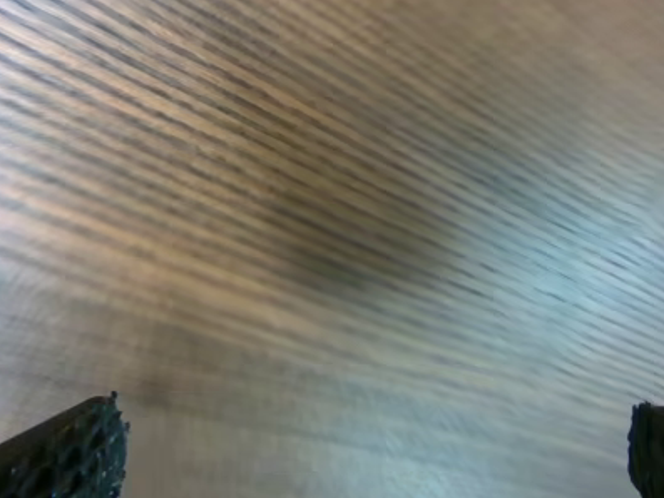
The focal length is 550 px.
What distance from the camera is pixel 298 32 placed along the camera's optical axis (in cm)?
9.2

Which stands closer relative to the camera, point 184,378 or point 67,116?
point 67,116

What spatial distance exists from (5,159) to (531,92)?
93 millimetres

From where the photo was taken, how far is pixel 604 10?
0.100 meters

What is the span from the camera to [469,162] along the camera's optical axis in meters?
0.107

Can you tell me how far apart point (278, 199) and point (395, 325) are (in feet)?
0.126

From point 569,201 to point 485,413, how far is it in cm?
5.7

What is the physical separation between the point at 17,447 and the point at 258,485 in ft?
0.204

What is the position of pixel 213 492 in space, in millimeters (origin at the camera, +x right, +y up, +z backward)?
(-26, -54, -125)

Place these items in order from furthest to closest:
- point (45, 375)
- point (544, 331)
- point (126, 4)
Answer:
point (544, 331)
point (45, 375)
point (126, 4)

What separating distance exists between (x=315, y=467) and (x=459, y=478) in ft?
0.132

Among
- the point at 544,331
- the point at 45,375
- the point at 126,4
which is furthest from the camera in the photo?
the point at 544,331

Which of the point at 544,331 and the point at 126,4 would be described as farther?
the point at 544,331

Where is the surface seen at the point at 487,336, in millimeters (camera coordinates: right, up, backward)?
(36, -21, -124)

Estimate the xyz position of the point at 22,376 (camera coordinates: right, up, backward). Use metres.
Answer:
(-0.056, -0.023, -0.105)

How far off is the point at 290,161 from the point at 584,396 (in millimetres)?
101

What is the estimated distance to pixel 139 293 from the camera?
104 mm

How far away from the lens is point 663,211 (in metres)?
0.122

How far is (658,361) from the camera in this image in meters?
0.140

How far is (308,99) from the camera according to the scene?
9.6cm

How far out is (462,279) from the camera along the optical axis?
117 millimetres

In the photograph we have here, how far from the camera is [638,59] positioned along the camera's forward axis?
0.106m
